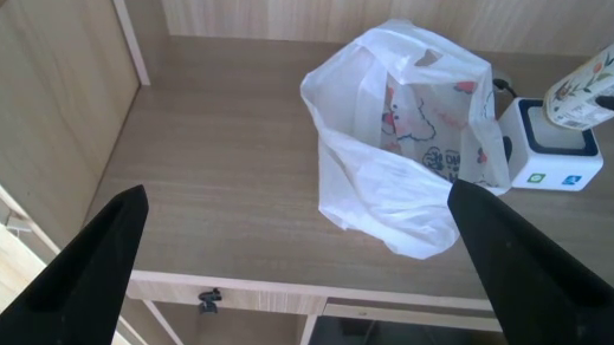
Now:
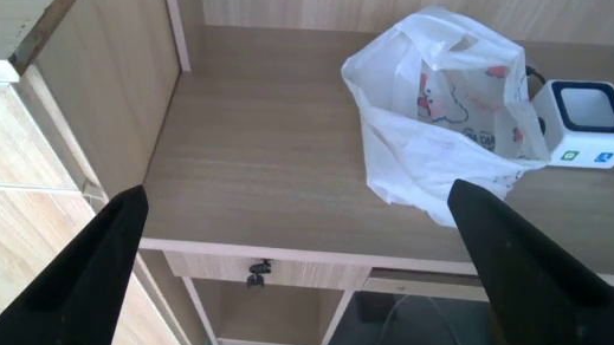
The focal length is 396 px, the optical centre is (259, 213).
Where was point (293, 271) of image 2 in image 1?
[248, 297]
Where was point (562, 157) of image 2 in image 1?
[528, 180]
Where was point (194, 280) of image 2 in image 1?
[154, 302]
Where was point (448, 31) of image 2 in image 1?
[411, 46]
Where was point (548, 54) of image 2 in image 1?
[522, 67]
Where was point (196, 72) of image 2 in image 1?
[156, 86]
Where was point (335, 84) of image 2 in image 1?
[295, 100]
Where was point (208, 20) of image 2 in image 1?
[173, 31]
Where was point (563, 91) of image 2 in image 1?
[530, 110]
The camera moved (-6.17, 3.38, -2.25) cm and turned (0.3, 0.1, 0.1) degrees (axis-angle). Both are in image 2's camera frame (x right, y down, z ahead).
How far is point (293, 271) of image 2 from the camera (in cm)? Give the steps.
Same point in image 1: (248, 297)
Lens distortion: small
Corrected for the turn = (248, 297) rotated by (-0.3, -0.1, -0.1) degrees = (247, 299)
Parallax in x = 247 − 293 = -46 px
Pixels from centre = 247 − 259 = -12 px
Depth = (focal length × move right − pixels from centre × move ahead) / parallax = (396 × (-6.17) − (-12) × (-2.25)) / (-46) = (-2443.32 − 27) / (-46) = -2470.32 / (-46) = 53.7 cm
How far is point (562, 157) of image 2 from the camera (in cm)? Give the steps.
Same point in image 1: (528, 180)
Lens distortion: small
Corrected for the turn = (528, 180) rotated by (-0.3, -0.1, -0.1) degrees = (527, 182)
Parallax in x = 527 − 562 = -35 px
Pixels from centre = 527 − 259 = 268 px
Depth = (focal length × move right − pixels from centre × move ahead) / parallax = (396 × (-6.17) − 268 × (-2.25)) / (-35) = (-2443.32 − (-603)) / (-35) = -1840.32 / (-35) = 52.6 cm
